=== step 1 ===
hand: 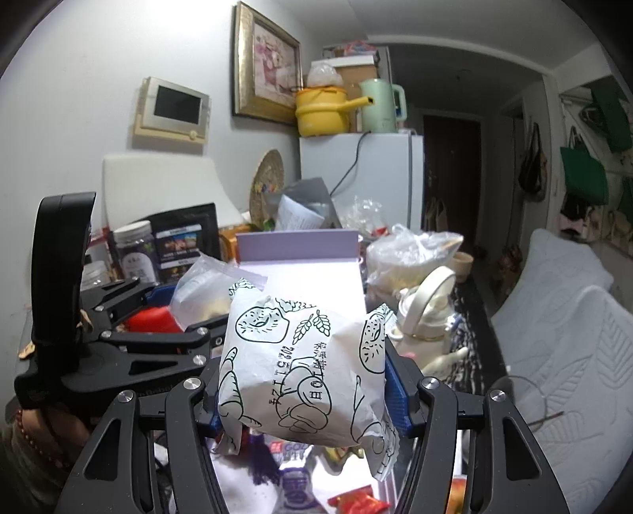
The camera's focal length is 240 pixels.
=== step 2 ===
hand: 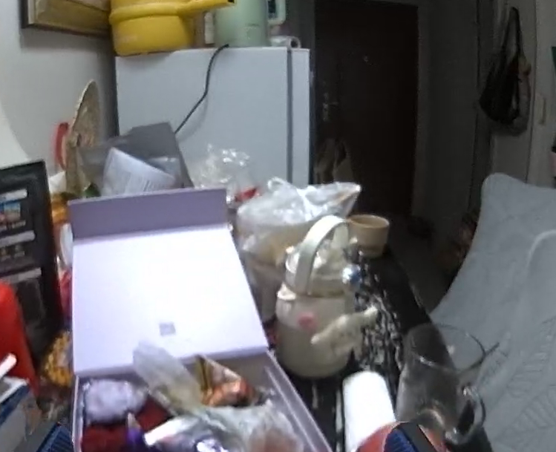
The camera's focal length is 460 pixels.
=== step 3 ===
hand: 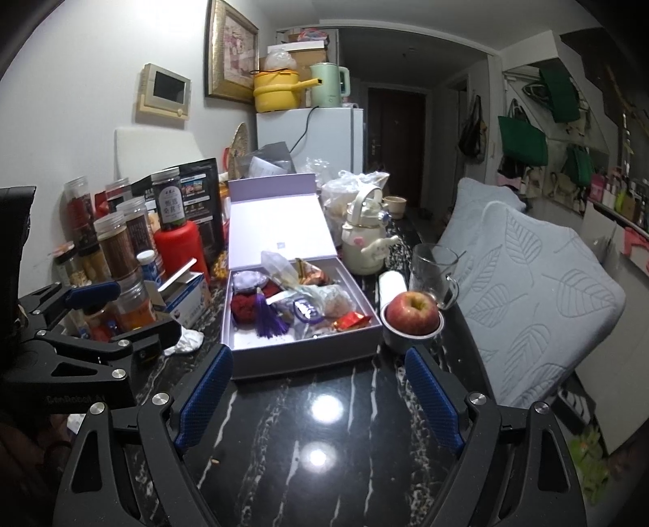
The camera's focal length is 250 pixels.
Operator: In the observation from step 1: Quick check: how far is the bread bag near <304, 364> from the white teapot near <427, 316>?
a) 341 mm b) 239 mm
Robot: b)
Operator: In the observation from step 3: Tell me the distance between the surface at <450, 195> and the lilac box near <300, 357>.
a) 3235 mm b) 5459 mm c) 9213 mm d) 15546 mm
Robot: a)
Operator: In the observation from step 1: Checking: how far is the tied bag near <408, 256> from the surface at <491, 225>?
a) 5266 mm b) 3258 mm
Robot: b)
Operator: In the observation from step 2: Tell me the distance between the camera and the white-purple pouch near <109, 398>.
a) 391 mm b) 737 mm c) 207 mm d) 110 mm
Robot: a)
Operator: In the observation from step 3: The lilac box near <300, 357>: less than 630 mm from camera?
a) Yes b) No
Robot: a)
